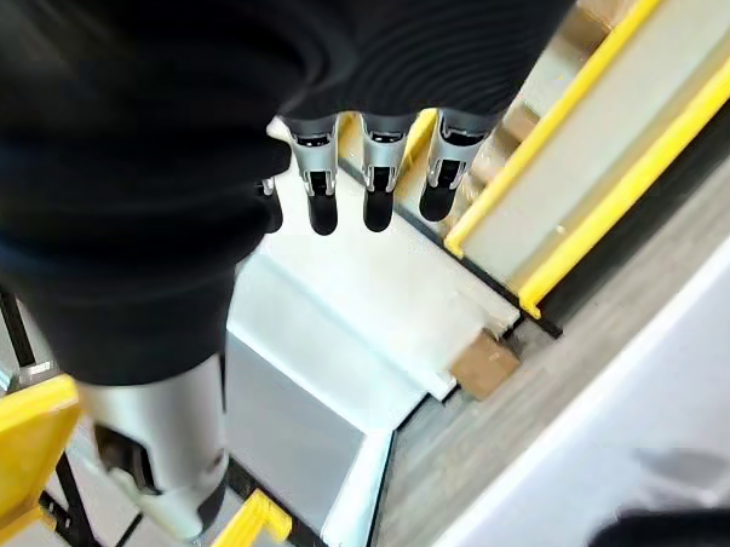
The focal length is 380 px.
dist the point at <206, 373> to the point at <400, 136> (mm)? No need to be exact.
107
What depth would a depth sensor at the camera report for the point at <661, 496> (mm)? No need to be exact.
234
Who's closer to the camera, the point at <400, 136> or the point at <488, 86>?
point at <488, 86>
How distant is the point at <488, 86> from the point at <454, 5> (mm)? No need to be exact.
28
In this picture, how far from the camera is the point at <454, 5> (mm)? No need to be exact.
65
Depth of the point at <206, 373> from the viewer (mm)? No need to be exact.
79
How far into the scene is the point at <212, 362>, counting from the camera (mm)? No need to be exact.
79
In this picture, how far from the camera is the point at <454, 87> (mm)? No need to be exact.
86
